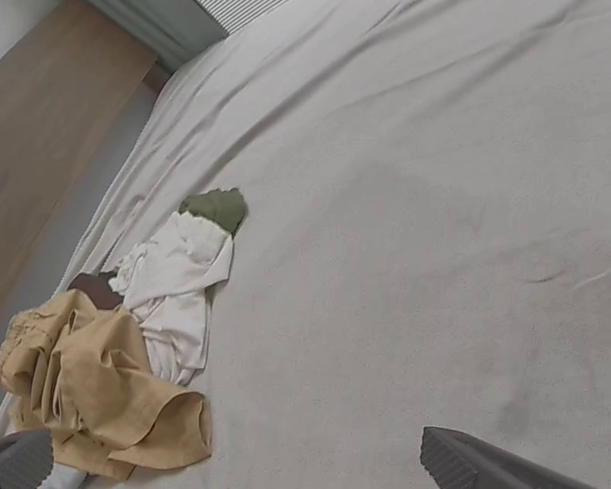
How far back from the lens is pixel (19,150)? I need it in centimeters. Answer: About 87.7 cm.
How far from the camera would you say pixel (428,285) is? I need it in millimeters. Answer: About 340 mm.
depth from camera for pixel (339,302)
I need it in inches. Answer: About 15.3 in.
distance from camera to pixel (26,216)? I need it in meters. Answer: About 0.867 m.
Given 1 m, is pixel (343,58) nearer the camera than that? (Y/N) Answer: Y.
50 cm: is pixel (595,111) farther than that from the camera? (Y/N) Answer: N.
